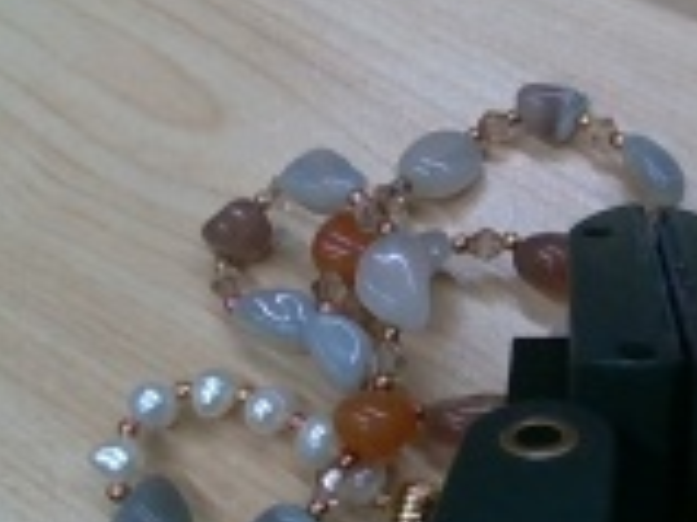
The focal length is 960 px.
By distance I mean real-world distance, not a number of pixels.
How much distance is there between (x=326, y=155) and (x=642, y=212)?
0.043m

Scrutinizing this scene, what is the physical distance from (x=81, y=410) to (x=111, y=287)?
0.053 ft

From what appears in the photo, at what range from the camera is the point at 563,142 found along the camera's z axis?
0.125m

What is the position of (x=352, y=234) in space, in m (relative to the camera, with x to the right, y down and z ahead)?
(0.001, -0.003, 0.116)

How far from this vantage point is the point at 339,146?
0.437 ft

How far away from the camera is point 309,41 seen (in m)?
0.144

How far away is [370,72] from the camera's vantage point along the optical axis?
139 millimetres

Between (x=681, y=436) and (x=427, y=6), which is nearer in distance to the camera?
(x=681, y=436)

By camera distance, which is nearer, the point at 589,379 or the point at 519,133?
the point at 589,379

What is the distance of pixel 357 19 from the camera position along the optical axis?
0.144 m

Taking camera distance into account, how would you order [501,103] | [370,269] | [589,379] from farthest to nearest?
[501,103]
[370,269]
[589,379]

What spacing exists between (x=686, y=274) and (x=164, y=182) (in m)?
0.076

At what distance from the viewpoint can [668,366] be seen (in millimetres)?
73

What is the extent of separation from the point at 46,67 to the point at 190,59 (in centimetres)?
2.1

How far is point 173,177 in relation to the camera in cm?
13.7

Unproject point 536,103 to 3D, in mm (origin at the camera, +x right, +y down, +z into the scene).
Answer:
(25, -21, 123)

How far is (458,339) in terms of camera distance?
115 mm
